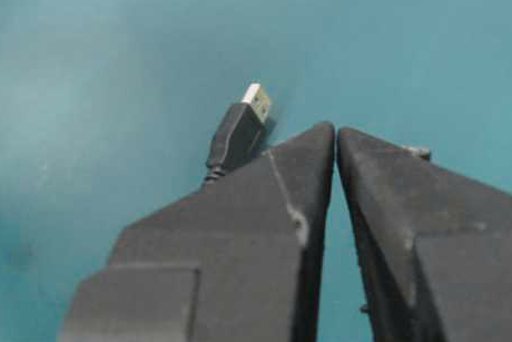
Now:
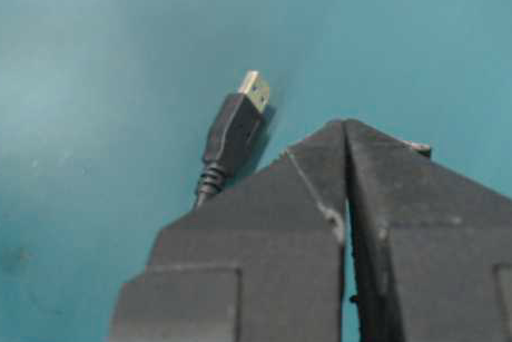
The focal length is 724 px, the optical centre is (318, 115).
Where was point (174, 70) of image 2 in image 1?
[178, 85]
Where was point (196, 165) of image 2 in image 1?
[200, 170]
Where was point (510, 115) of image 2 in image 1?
[499, 133]
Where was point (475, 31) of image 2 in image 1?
[465, 56]
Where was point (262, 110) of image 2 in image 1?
[263, 121]
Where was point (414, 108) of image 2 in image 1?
[408, 124]
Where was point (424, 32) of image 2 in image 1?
[416, 56]
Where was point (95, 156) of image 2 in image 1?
[102, 161]
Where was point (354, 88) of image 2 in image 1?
[350, 105]
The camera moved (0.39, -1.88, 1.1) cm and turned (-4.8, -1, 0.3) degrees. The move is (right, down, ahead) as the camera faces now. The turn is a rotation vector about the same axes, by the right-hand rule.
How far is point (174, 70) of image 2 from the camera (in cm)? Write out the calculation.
Same point in image 1: (178, 85)
Lens distortion: small
With the camera's turn undone = (178, 85) rotated by (4.8, 1, -0.3) degrees = (190, 25)
Disparity in y = 25 - 70 = -45 px
Pixels from centre = 25 - 115 = -90 px
Depth = (focal length * move down - pixels from centre * move ahead) / disparity = (724 * (-1.88) - (-90) * 1.1) / (-45) = (-1361.12 - (-99)) / (-45) = -1262.12 / (-45) = 28.0 cm
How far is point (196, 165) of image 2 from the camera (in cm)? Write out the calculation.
Same point in image 1: (200, 170)
Lens distortion: small
With the camera's turn undone = (200, 170) rotated by (4.8, 1, -0.3) degrees = (213, 110)
Disparity in y = 110 - 165 = -55 px
Pixels from centre = 110 - 115 = -5 px
Depth = (focal length * move down - pixels from centre * move ahead) / disparity = (724 * (-1.88) - (-5) * 1.1) / (-55) = (-1361.12 - (-5.5)) / (-55) = -1355.62 / (-55) = 24.6 cm
